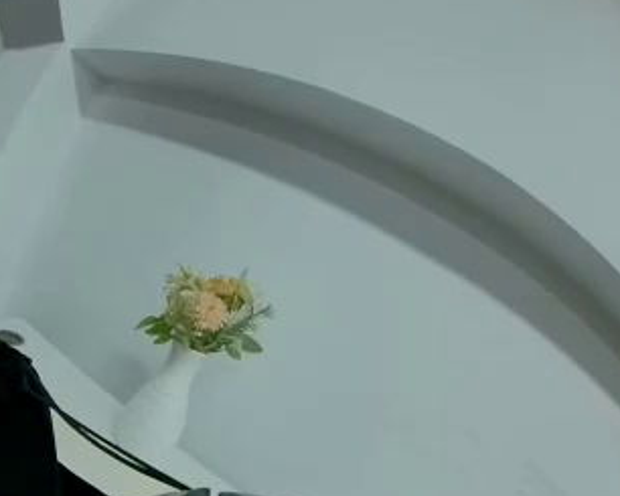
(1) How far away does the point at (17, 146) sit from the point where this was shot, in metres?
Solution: 0.63 m
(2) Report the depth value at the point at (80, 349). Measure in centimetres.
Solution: 64 cm
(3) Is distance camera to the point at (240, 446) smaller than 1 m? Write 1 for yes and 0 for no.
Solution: 1
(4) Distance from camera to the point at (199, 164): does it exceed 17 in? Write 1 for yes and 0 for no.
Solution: 1
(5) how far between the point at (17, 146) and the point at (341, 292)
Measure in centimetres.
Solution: 95 cm
